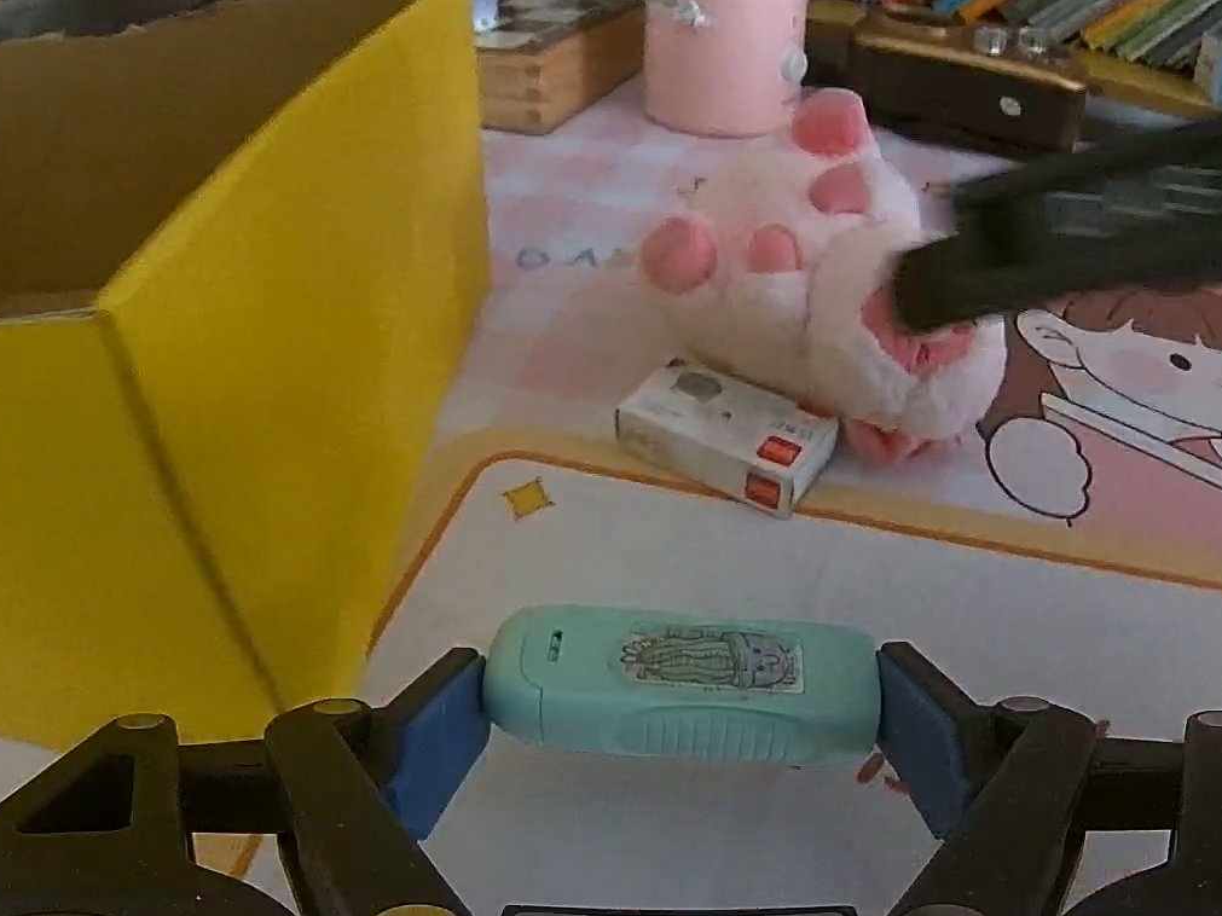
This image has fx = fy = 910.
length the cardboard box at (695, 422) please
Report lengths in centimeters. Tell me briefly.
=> End to end, the cardboard box at (695, 422) spans about 5.5 cm.
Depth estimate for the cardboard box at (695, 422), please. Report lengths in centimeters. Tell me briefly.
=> From where the picture was taken, the cardboard box at (695, 422) is about 24.2 cm away.
